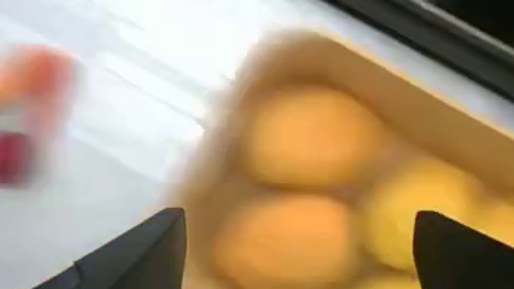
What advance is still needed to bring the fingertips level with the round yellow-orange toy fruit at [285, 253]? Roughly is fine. about 11 centimeters
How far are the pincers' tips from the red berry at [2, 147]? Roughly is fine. about 23 centimeters
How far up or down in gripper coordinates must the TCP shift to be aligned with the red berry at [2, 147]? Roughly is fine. 4 centimeters down
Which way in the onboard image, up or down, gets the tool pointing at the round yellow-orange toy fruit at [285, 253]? down
